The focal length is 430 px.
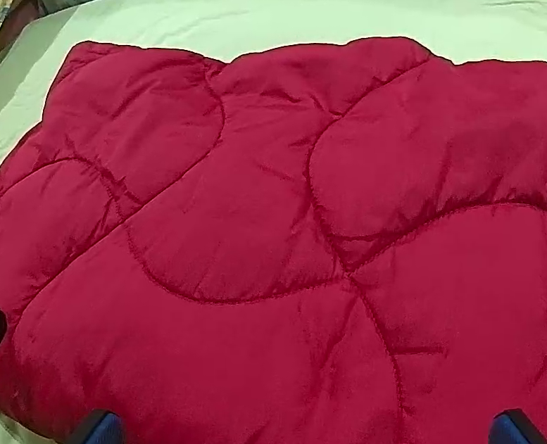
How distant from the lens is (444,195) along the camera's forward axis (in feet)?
0.584

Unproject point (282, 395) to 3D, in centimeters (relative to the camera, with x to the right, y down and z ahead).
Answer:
(0.3, 6.4, 15.2)

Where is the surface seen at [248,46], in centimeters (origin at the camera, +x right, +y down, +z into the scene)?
(-3.0, -20.1, 46.7)

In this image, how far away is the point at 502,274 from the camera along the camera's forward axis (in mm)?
155

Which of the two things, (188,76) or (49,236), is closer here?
(49,236)

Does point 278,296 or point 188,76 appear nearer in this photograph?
point 278,296

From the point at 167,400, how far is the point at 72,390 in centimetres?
5.6

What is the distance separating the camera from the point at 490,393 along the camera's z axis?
0.435ft

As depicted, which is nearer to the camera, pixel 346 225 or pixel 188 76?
pixel 346 225

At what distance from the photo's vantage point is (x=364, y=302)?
0.552ft

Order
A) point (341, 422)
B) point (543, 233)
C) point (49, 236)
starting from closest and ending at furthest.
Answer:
point (341, 422) → point (543, 233) → point (49, 236)

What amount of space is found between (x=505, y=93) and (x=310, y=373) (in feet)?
0.570

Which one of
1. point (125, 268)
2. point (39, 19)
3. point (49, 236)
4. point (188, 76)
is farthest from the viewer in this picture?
point (39, 19)

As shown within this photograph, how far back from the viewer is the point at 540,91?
19.6 cm

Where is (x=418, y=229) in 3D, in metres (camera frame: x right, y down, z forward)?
(0.061, 0.002, 0.177)

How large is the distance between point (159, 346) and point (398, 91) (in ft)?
0.601

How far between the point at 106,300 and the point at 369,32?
1.287 ft

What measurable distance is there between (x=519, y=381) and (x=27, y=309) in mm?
244

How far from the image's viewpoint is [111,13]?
62.5 cm

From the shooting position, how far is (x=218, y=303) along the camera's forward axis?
181 mm

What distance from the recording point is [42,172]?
27.0cm

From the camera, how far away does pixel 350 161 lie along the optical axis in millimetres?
209

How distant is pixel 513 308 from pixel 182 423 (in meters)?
0.137
